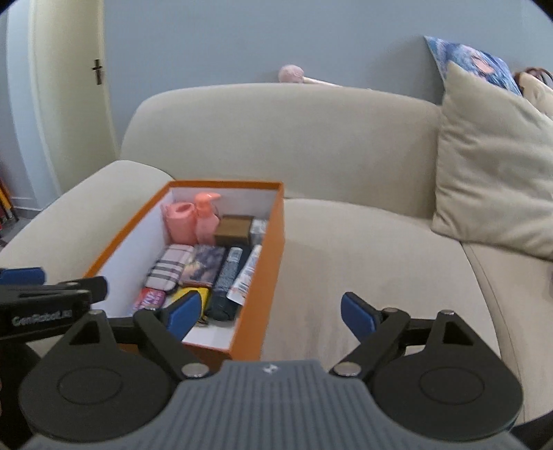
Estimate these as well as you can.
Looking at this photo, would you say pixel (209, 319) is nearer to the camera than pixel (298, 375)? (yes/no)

No

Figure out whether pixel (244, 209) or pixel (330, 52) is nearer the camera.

Pixel (244, 209)

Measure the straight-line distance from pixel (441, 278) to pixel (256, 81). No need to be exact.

Approximately 76 cm

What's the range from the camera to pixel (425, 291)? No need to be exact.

Approximately 41 cm

